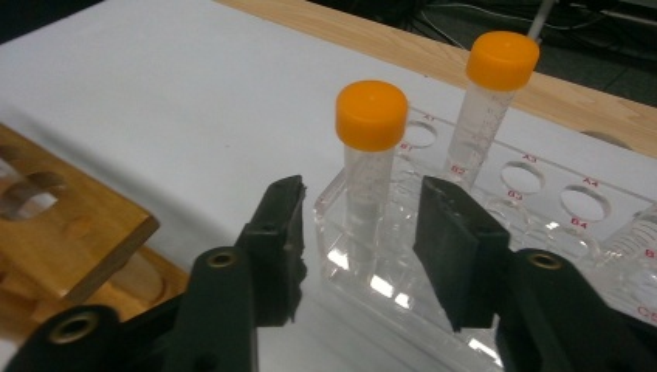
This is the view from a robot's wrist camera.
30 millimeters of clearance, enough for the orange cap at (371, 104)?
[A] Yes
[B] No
A

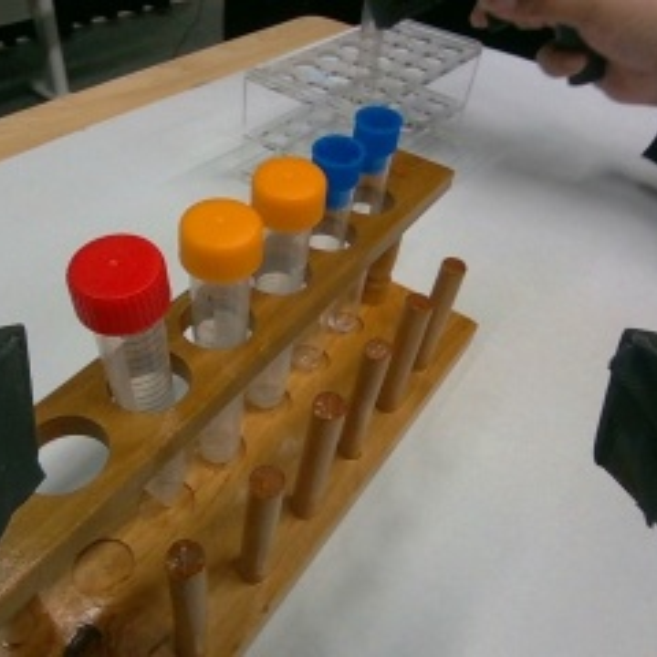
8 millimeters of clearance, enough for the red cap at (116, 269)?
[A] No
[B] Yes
A

